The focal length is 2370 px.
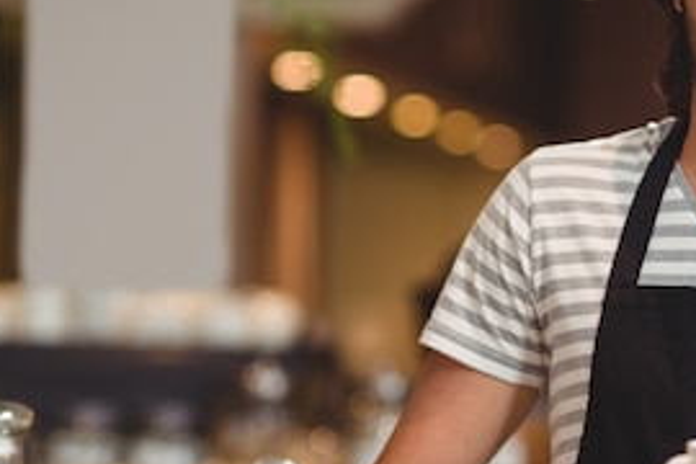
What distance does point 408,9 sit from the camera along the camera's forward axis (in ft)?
24.2

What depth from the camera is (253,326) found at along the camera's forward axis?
22.6 feet

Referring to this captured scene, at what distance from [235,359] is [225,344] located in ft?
0.18

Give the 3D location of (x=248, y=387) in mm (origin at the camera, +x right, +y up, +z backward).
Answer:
(-237, -373, -5684)

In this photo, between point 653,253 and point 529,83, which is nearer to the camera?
point 653,253

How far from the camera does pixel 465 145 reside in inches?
475

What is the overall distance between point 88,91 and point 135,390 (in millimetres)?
879

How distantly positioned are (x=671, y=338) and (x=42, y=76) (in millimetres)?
4995

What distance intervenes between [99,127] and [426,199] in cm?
598

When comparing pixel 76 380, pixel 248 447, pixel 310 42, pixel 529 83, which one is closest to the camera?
pixel 310 42

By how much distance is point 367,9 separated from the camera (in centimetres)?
727

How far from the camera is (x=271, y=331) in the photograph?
6.88 meters

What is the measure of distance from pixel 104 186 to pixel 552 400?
4.87 metres

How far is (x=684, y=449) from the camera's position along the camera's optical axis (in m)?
2.03

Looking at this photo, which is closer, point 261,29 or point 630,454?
point 630,454

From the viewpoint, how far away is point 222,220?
721 cm

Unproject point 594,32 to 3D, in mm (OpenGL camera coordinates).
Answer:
(1125, 914, -10842)

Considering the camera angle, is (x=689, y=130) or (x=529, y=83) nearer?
(x=689, y=130)

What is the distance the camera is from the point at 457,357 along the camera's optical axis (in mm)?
2200

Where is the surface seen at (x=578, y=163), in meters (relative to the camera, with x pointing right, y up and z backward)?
(0.22, 0.06, -2.21)

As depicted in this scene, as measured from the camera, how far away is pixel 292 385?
673cm

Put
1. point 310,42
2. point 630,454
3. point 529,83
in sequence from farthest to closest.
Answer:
point 529,83
point 310,42
point 630,454

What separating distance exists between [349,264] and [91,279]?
19.3 ft
